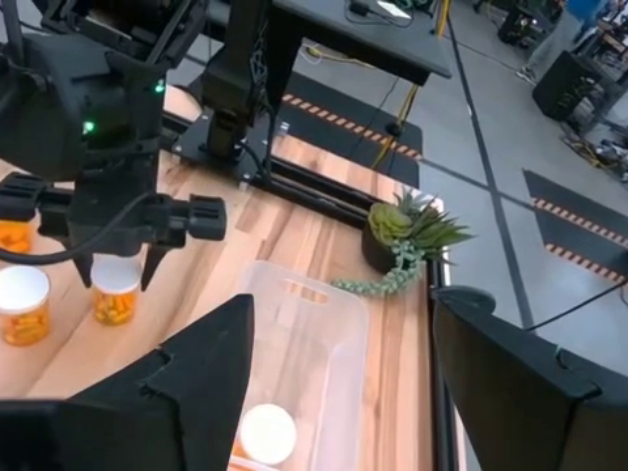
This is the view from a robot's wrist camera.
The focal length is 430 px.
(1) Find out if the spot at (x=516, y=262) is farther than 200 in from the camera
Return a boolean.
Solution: false
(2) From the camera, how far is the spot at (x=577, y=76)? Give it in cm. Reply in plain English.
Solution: The spot at (x=577, y=76) sits 400.2 cm from the camera.
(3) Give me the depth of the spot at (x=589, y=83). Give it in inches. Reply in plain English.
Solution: The camera is separated from the spot at (x=589, y=83) by 158.1 in.
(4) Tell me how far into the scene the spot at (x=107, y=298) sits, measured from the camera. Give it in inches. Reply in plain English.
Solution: From the lens, the spot at (x=107, y=298) is about 15.5 in away.
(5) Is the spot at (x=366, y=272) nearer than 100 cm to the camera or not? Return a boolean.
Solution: true
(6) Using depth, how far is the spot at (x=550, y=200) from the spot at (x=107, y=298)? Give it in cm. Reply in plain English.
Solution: The distance of the spot at (x=550, y=200) from the spot at (x=107, y=298) is about 320.7 cm.
